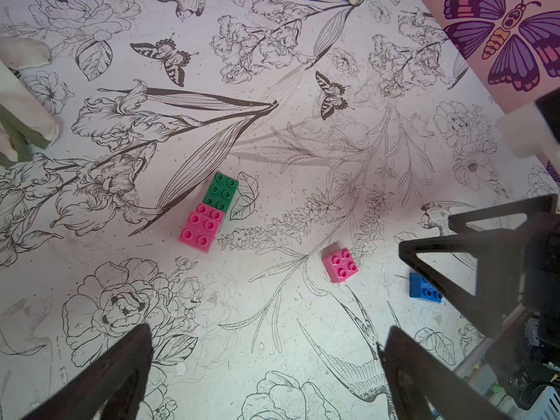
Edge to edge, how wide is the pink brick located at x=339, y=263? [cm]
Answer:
3.6
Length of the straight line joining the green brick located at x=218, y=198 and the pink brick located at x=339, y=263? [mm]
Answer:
167
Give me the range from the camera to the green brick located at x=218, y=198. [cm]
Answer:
28.7
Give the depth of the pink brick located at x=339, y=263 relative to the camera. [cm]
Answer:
29.1
